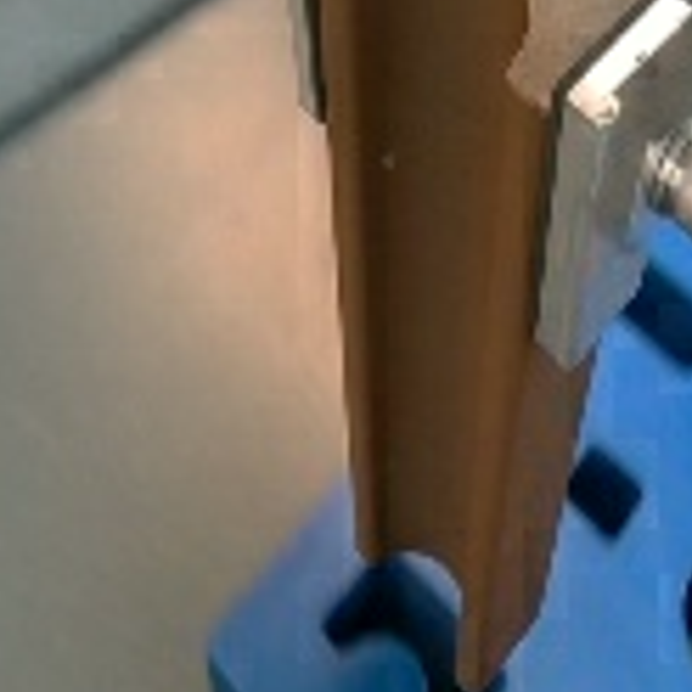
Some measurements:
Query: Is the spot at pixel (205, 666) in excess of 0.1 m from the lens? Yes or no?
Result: Yes.
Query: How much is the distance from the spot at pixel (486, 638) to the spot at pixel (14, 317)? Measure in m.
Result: 0.255 m.
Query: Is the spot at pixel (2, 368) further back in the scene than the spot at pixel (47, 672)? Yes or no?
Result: Yes.
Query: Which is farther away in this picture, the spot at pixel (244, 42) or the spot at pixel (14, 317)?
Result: The spot at pixel (244, 42).
